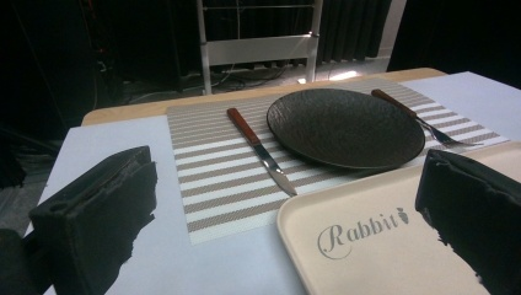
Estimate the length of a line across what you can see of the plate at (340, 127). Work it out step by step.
Real size ≈ 20.3 cm
Edge pixels: (266, 115), (424, 142)
Apparent size = √((424 - 266)² + (142 - 115)²) = 160 px
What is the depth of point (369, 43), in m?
2.54
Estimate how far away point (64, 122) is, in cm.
120.4
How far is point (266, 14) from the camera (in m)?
2.05
